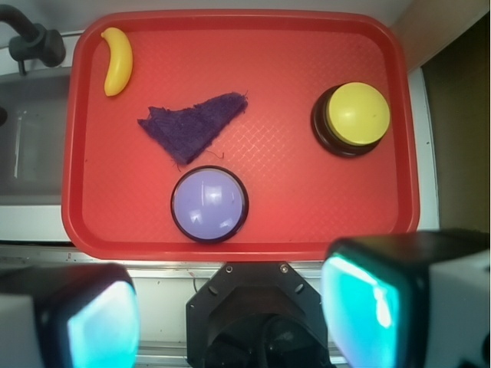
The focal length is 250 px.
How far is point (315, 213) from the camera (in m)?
0.289
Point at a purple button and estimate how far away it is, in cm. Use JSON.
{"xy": [210, 202], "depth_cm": 25.4}
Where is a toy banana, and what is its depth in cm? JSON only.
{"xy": [116, 59], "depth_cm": 28.6}
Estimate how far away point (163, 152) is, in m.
0.292
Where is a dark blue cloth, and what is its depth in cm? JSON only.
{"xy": [192, 126], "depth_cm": 27.9}
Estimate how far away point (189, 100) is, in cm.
29.9
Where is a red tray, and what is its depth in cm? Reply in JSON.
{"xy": [84, 215], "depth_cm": 28.5}
